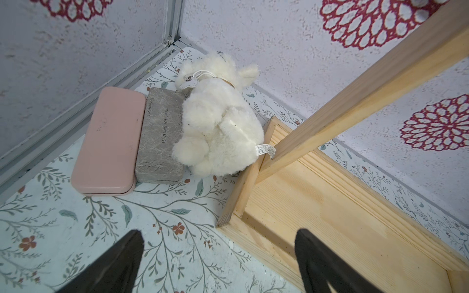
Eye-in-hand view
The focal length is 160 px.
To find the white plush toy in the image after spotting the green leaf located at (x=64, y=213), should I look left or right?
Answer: right
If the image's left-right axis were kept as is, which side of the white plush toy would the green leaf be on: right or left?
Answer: left
